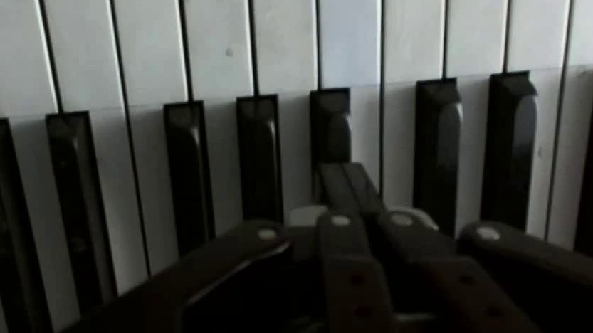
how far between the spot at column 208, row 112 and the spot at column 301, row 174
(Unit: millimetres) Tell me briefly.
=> The distance is about 43 millimeters.
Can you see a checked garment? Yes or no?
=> No.
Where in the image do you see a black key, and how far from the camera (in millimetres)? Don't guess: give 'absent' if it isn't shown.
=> column 332, row 128, 192 millimeters
